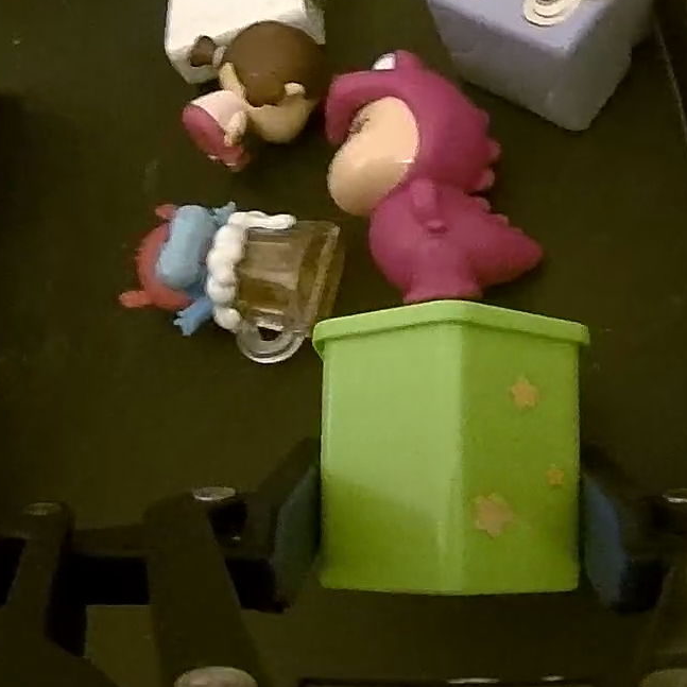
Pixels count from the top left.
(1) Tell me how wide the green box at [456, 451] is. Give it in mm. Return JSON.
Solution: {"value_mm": 41}
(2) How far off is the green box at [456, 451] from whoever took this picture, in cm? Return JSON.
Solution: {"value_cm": 11.1}
